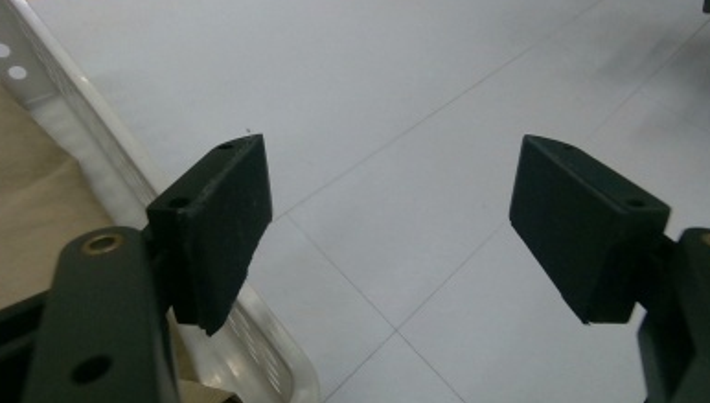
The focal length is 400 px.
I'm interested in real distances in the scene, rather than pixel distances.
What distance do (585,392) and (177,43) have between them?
35.6cm

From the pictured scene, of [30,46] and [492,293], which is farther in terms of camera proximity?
[30,46]

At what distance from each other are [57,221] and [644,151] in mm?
382

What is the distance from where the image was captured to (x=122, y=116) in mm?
265

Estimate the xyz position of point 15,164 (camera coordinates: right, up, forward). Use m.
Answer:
(-0.180, 0.020, 0.212)

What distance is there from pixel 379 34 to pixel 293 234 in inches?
8.39

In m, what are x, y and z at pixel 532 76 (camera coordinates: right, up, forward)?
(0.150, 0.105, 0.331)

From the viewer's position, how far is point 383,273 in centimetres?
21.6

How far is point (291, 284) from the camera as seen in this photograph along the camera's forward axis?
207 mm

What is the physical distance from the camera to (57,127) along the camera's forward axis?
0.251 m

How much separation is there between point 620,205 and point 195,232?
8.0 cm

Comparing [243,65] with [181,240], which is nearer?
[181,240]

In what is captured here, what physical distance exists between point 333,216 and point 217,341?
90mm

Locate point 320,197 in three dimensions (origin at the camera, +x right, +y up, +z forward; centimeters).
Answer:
(-2.0, 0.2, 24.1)

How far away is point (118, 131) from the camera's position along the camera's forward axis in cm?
15.1

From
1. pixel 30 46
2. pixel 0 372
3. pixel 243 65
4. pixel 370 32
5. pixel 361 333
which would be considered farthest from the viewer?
pixel 370 32

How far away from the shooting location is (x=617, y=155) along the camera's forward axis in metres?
0.285

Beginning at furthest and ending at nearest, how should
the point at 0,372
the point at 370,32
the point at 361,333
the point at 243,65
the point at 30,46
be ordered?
the point at 370,32
the point at 243,65
the point at 30,46
the point at 361,333
the point at 0,372

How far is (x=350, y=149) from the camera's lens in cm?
26.7

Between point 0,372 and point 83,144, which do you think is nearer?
point 0,372

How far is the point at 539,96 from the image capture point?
31.6 centimetres

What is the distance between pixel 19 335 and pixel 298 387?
2.47 inches

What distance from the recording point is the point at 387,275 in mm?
216
